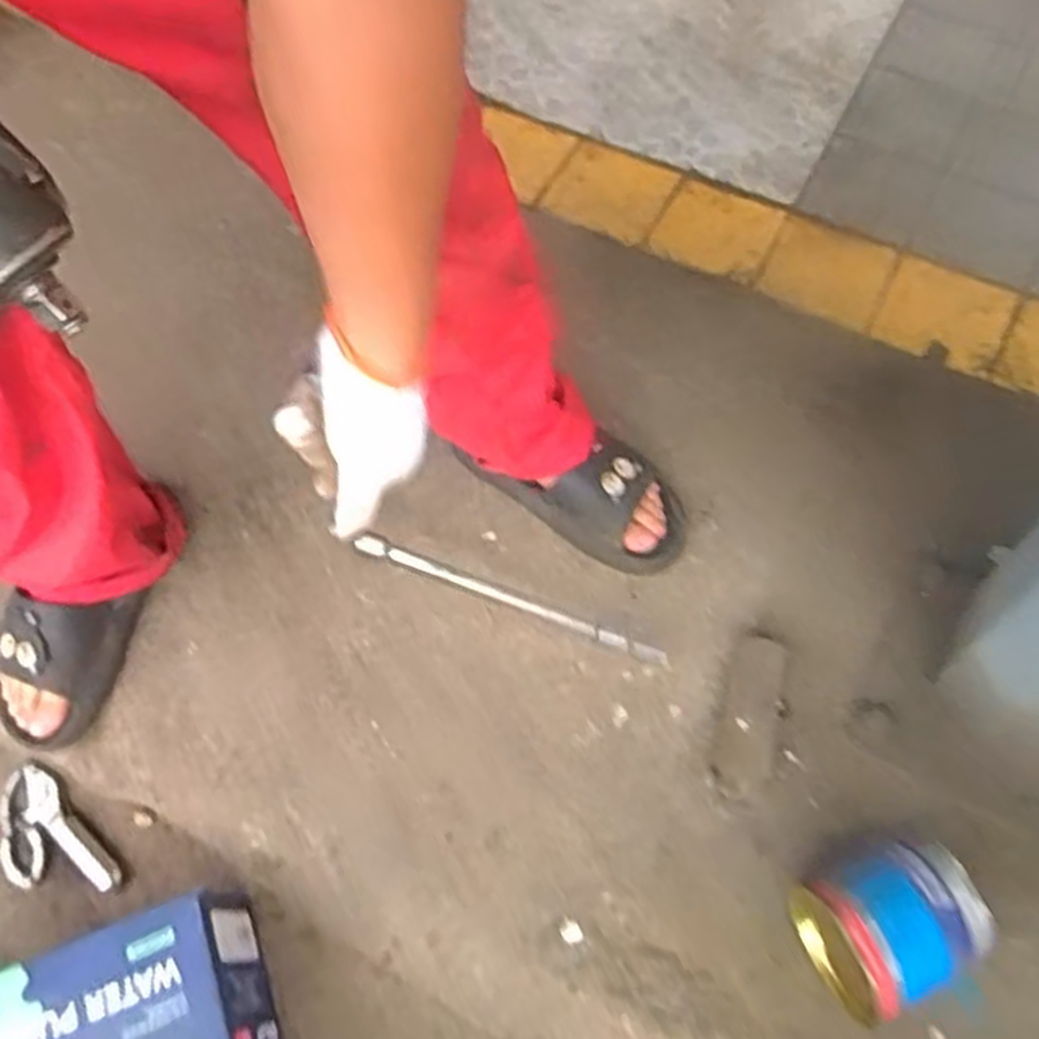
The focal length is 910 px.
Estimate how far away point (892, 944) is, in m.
0.696
